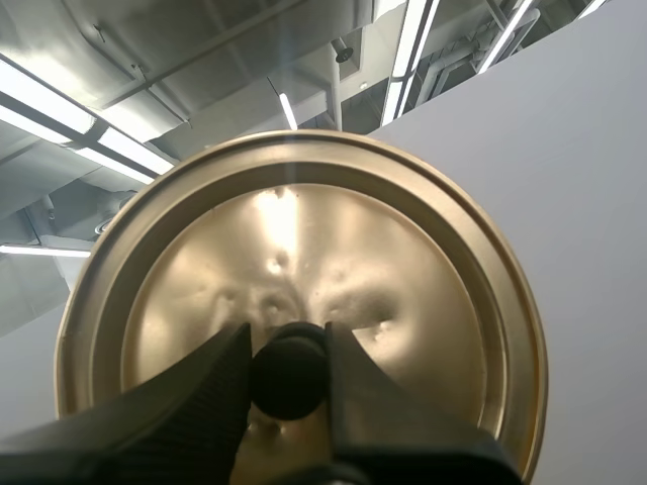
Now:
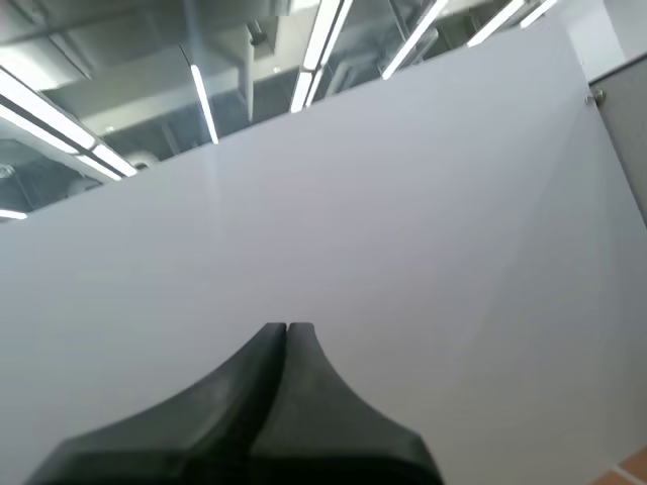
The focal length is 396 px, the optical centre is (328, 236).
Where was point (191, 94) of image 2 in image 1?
[281, 123]
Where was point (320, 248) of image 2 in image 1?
hidden
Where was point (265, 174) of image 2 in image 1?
hidden
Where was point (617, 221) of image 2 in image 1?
out of view
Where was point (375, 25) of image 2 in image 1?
[467, 20]
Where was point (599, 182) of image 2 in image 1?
out of view
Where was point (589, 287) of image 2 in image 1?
out of view
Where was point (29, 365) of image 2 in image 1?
out of view
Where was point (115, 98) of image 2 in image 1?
[211, 138]
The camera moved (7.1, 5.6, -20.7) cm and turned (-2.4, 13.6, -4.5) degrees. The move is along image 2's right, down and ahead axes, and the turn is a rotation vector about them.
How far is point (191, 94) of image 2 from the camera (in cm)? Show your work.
In image 1: (281, 123)
Lens distortion: small
With the camera's turn undone = (281, 123) rotated by (2.4, -13.6, 4.5) degrees = (190, 90)
Parallax in y = 90 - 94 = -4 px, too small to triangulate
Depth ≈ 316.3 cm
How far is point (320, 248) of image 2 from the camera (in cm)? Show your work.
In image 1: hidden, so can't triangulate
Depth ≈ 60.1 cm
